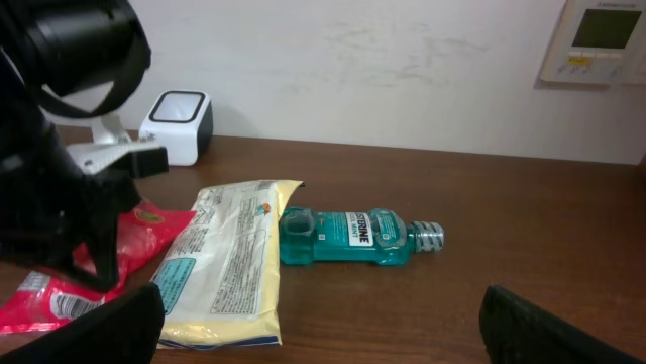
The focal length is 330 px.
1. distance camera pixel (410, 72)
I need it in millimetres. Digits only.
559
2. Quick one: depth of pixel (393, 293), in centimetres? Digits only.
31.4
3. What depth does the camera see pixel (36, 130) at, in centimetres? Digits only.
19.5
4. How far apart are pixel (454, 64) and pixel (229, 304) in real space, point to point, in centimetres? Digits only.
51.0
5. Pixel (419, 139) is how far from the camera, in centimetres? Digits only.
61.7
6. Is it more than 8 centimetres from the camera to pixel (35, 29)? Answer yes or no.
yes
